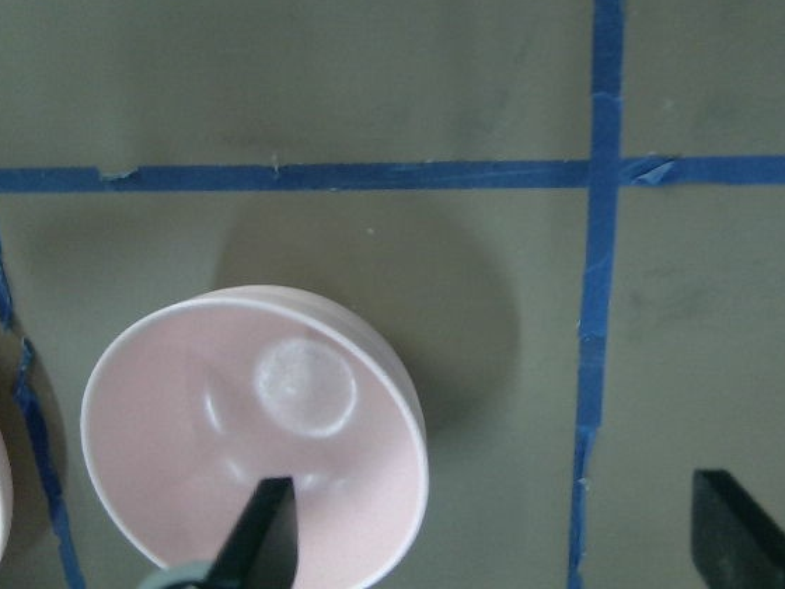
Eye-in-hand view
the small pink bowl located at x=234, y=386 left/right from fingers: left 97 mm
the small pink bowl located at x=234, y=386 depth along approach from the fingertips: 104 mm
